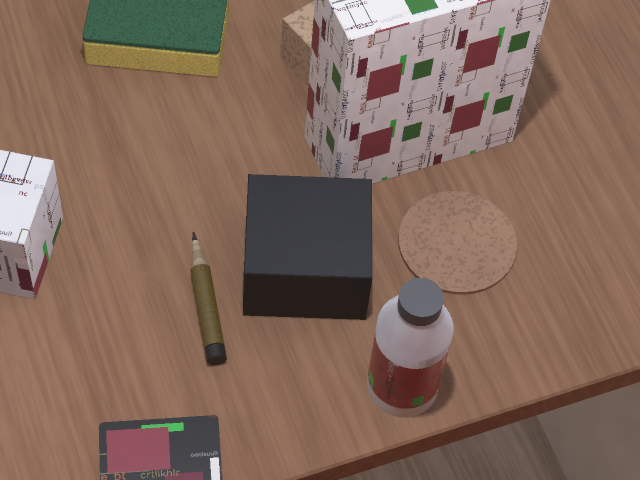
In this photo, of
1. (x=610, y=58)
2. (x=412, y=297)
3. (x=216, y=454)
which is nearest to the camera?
(x=412, y=297)

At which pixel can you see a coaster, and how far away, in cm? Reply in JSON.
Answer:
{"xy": [457, 242], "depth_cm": 120.9}

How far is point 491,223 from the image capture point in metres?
1.220

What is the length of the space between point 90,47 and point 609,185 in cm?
43.6

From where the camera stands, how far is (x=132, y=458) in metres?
1.103

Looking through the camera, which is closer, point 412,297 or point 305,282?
point 412,297

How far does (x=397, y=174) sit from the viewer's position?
1.241 metres

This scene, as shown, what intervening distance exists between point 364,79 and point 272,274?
0.155 meters

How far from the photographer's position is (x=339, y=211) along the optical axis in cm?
114.7

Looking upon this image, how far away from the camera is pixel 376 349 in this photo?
1.081 m

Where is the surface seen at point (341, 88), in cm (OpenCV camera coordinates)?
(1.5, -10.9, 111.6)

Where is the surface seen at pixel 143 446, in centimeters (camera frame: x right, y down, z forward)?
(-12.6, 14.8, 110.8)

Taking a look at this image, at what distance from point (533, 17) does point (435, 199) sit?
0.579 feet

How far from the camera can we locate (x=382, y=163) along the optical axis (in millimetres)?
1218

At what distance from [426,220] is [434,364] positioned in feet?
0.592

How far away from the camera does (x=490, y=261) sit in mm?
1201

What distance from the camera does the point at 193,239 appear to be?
3.908ft

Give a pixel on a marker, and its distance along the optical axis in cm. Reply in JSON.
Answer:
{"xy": [207, 306], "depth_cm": 115.5}

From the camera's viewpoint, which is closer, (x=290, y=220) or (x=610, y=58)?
(x=290, y=220)
